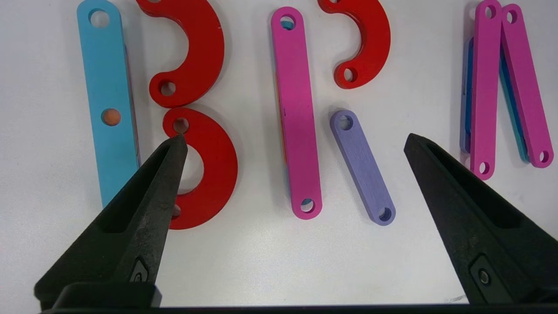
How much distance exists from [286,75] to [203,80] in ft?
0.163

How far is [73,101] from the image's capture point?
0.510ft

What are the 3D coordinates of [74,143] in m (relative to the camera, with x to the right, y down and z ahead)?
(-0.114, -0.007, 0.157)

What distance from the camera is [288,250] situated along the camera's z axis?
0.190 meters

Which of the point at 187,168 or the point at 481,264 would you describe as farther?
the point at 187,168

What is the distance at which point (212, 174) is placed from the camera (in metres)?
0.168

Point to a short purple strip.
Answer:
[361,165]

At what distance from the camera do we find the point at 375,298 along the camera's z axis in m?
0.208

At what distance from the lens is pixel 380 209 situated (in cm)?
19.7

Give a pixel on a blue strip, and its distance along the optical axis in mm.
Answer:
(106,109), 149 mm

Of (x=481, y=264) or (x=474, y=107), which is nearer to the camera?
(x=481, y=264)

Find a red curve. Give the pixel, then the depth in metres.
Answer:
(370,39), 0.186 metres

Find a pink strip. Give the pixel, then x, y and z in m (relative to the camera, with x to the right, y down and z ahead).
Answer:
[297,109], at (0.013, -0.029, 0.177)

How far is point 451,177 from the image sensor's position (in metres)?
0.091

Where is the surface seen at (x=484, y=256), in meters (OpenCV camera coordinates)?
(0.056, 0.028, 0.075)

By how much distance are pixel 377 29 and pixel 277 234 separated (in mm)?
152

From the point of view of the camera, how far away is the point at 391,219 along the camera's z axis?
199 millimetres

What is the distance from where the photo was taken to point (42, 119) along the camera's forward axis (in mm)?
153

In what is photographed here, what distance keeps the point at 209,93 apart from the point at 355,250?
14.8cm

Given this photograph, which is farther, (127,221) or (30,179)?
(30,179)
